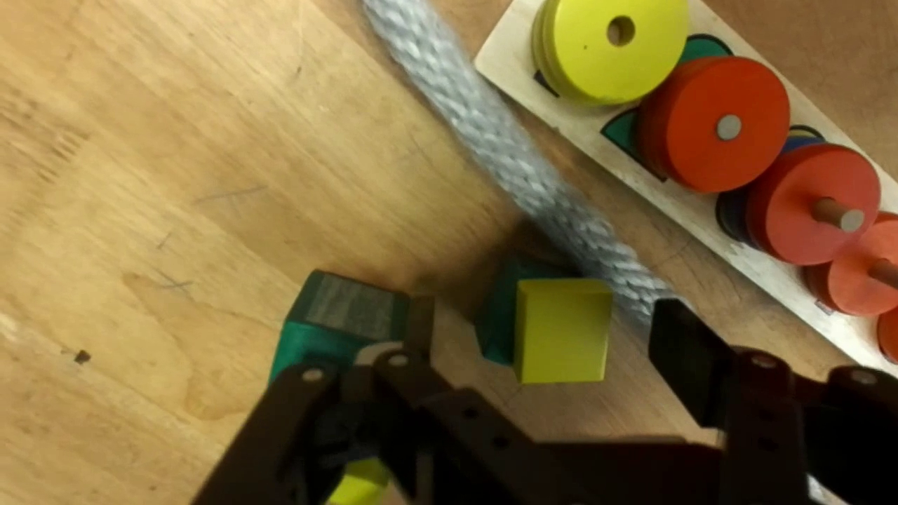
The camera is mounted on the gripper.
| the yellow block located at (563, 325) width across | 0.028 m |
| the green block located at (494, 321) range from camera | 0.170 m |
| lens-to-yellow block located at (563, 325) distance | 0.153 m |
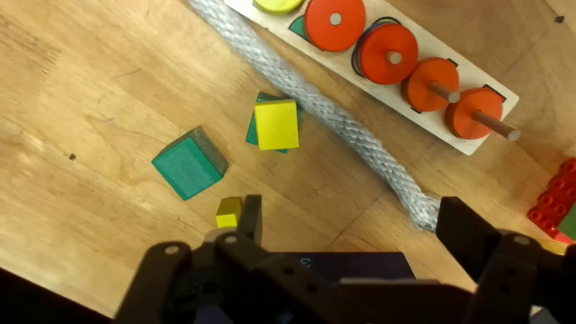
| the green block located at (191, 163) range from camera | 0.215 m |
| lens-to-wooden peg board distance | 0.230 m |
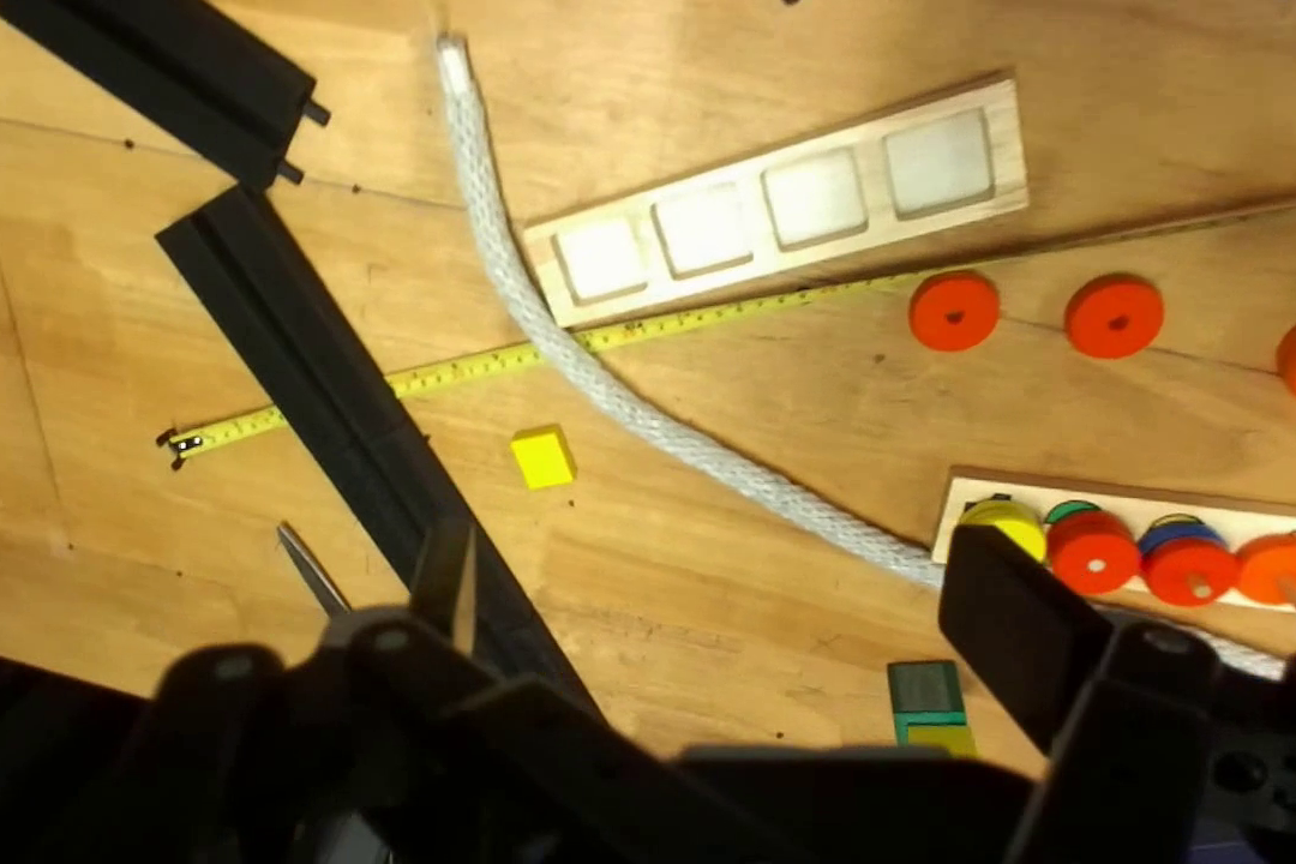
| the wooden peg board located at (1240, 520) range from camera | 0.411 m |
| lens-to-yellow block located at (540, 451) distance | 0.491 m |
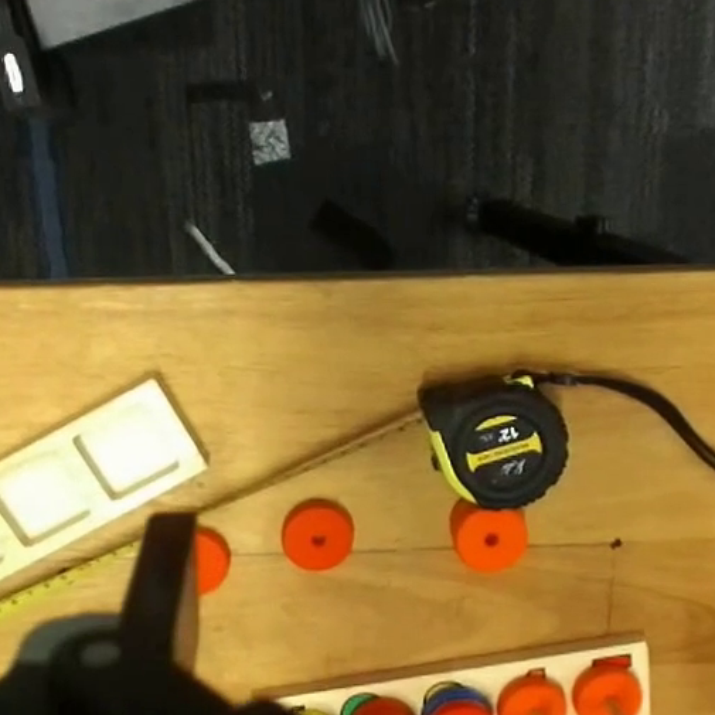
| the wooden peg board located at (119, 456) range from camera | 0.514 m |
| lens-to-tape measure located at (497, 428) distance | 0.489 m |
